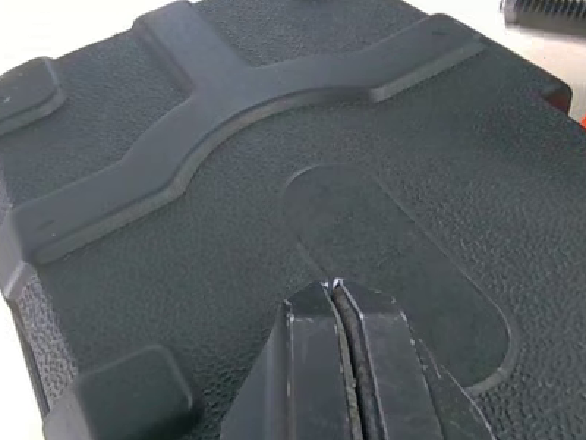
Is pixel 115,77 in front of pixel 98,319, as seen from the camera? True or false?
false
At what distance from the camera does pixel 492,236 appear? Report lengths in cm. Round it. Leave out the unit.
12
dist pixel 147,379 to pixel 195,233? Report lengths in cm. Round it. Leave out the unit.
4
